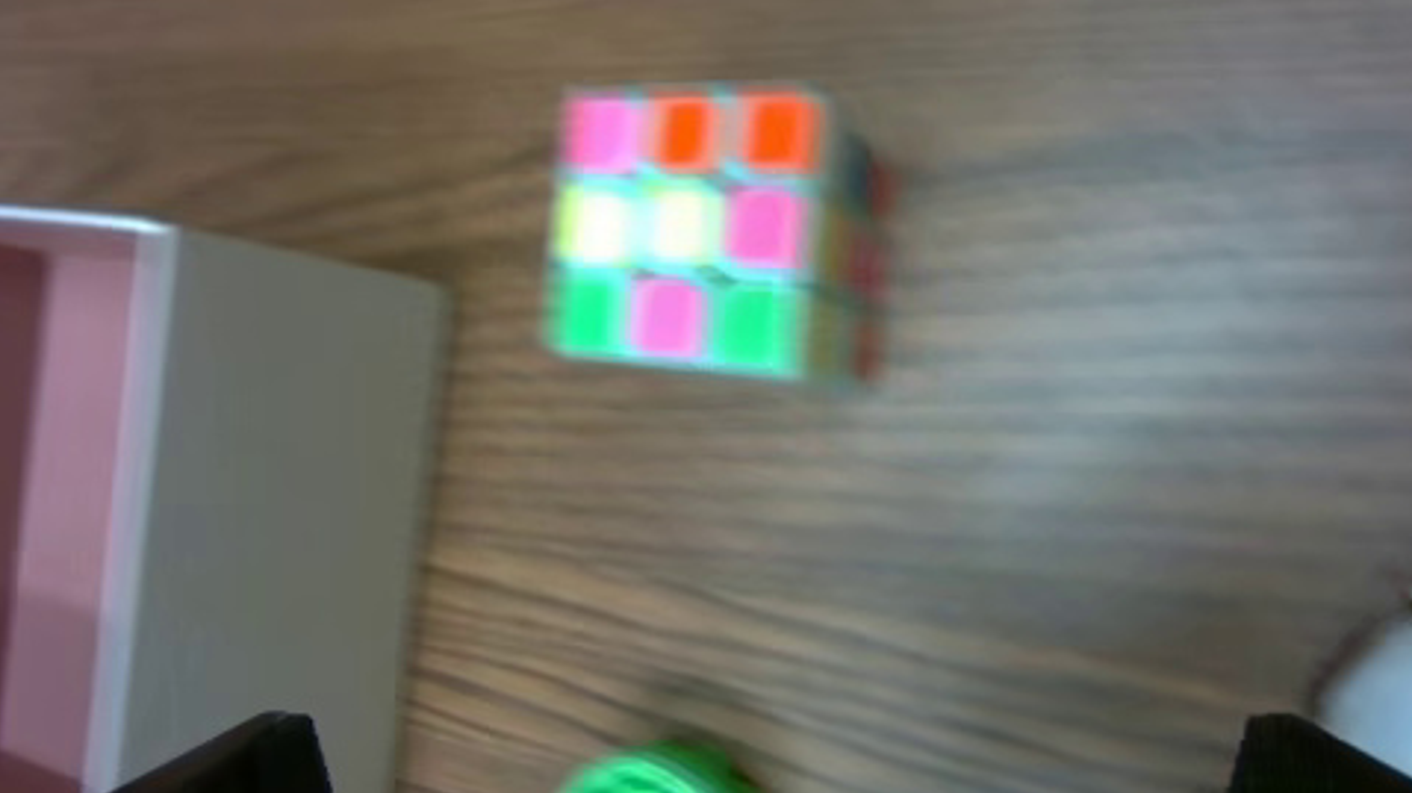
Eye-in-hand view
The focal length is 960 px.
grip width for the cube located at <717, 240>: 7.4 cm
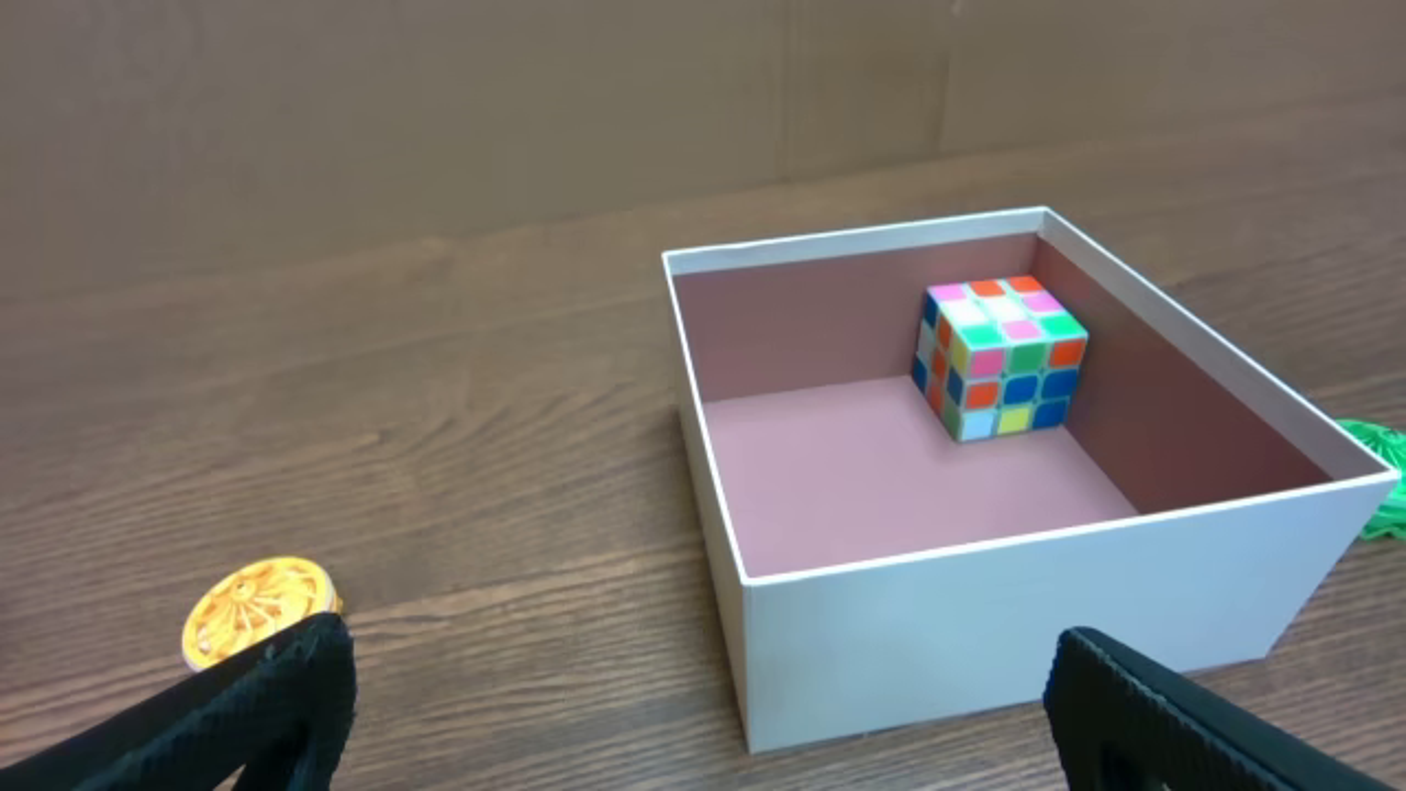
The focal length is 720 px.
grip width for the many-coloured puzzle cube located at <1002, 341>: 8.1 cm
